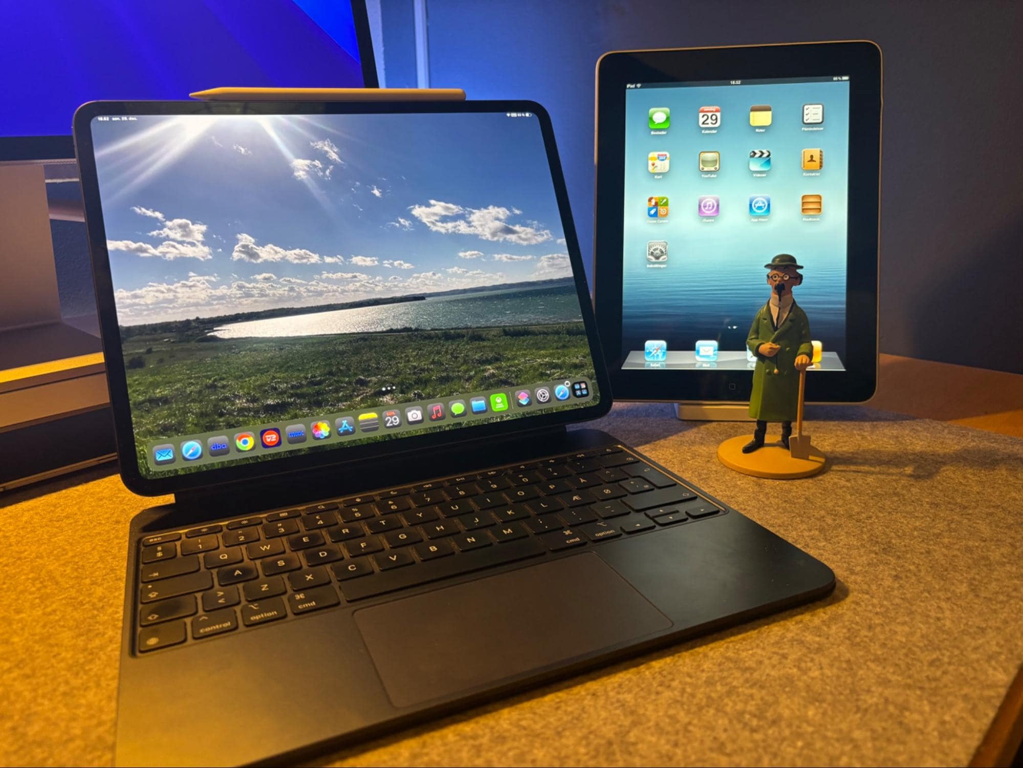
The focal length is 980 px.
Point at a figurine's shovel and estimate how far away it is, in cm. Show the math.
Position in the image: (799, 437)
Edge pixels: (799, 457), (804, 367)
Size in pixels = √((804 − 799)² + (457 − 367)²) = 90 px
Actual size ≈ 5.3 cm
Distance from the camera = focal length × actual size / size in pixels = 980 × 5.3 / 90 = 57.7 cm
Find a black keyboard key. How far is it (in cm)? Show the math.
Position in the image: (439, 569)
Edge pixels: (343, 592), (539, 545)
Size in pixels = √((539 − 343)² + (592 − 545)²) = 202 px
Actual size ≈ 9.3 cm
Distance from the camera = focal length × actual size / size in pixels = 980 × 9.3 / 202 = 45.1 cm
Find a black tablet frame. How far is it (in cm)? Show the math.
Position in the image: (327, 452)
Edge pixels: (94, 280), (593, 325)
Size in pixels = √((593 − 94)² + (325 − 280)²) = 501 px
Actual size ≈ 26.7 cm
Distance from the camera = focal length × actual size / size in pixels = 980 × 26.7 / 501 = 52.2 cm
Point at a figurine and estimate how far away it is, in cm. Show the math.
Position in the image: (778, 351)
Edge pixels: (761, 445), (786, 253)
Size in pixels = √((786 − 761)² + (445 − 253)²) = 194 px
Actual size ≈ 11.3 cm
Distance from the camera = focal length × actual size / size in pixels = 980 × 11.3 / 194 = 57.1 cm
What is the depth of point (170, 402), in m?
0.515
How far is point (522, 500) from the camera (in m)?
0.509
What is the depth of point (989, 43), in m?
0.750
